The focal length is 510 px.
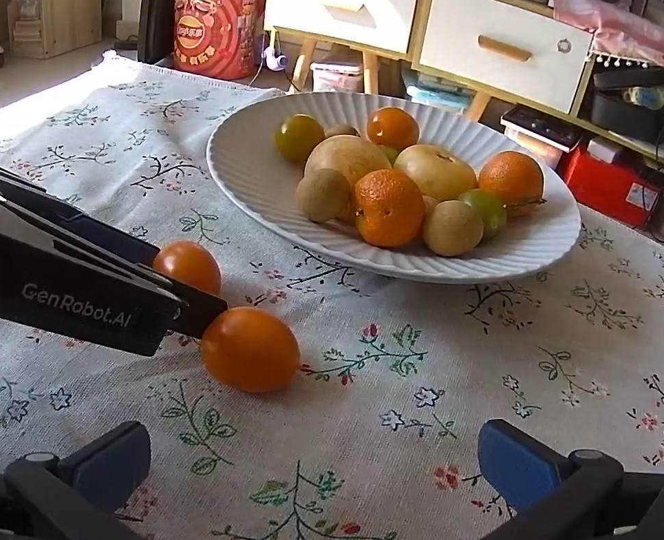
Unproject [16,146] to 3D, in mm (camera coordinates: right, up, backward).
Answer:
(-228, 94, -315)

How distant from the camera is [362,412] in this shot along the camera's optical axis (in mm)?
183

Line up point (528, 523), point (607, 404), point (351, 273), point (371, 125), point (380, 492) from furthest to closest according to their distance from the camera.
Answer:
1. point (371, 125)
2. point (351, 273)
3. point (607, 404)
4. point (380, 492)
5. point (528, 523)

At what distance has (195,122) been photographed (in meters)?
0.366

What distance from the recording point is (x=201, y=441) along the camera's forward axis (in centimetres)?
16.8

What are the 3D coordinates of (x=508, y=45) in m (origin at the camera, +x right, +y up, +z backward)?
(0.382, 0.489, -0.991)

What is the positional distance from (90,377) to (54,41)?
1.838 meters

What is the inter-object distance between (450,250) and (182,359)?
131mm

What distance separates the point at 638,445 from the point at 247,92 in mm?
381

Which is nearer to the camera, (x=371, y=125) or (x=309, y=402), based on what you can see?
(x=309, y=402)

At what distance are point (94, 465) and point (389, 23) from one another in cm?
116.6

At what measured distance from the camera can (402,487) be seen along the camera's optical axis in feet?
0.527

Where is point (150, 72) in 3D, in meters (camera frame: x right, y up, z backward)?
(-0.171, 0.191, -0.444)

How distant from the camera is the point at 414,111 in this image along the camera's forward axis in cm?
35.7

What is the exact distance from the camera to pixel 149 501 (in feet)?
0.481

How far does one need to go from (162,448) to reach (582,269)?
0.260 meters

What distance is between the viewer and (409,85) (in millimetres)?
1201

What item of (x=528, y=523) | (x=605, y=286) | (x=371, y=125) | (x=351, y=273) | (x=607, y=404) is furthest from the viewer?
(x=371, y=125)

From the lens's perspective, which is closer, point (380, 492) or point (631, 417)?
point (380, 492)

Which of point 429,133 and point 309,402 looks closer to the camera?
point 309,402

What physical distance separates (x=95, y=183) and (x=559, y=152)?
1.083 meters

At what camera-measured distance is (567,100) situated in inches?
39.45

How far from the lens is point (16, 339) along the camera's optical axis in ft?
0.610
